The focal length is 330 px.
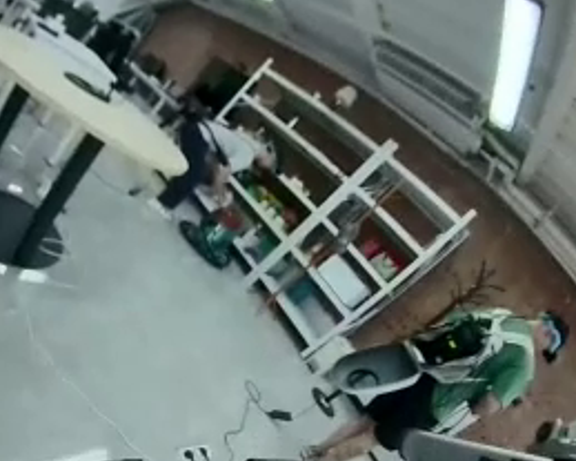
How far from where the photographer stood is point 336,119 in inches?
145.34

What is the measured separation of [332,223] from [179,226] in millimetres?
1545

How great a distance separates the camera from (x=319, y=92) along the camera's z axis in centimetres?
461.7

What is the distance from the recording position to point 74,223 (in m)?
1.669

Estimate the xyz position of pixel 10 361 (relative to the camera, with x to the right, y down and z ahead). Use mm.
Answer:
(-856, 390, 755)

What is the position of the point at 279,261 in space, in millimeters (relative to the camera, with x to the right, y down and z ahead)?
(-86, 322, 3568)

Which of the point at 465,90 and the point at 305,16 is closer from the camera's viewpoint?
the point at 465,90

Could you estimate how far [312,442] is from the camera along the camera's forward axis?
2.003 meters

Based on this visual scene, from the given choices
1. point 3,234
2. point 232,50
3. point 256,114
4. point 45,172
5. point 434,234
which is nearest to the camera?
point 3,234

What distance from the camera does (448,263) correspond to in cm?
349.8

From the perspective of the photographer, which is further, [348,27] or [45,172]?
[348,27]

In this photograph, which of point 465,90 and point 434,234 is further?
point 434,234

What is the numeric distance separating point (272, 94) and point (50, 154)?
10.447 ft

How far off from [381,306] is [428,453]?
11.337 ft

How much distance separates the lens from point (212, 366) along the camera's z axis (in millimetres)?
1721

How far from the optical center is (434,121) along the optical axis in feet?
11.870

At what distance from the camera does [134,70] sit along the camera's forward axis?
529.9cm

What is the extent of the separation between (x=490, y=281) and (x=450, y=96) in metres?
1.768

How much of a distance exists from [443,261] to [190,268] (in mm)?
2561

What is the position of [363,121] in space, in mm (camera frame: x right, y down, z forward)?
(943, -1331, 4274)

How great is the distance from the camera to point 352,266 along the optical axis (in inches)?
130.46

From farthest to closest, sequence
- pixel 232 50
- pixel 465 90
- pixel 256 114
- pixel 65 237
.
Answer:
pixel 232 50
pixel 256 114
pixel 465 90
pixel 65 237

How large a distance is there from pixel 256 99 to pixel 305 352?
3174 mm
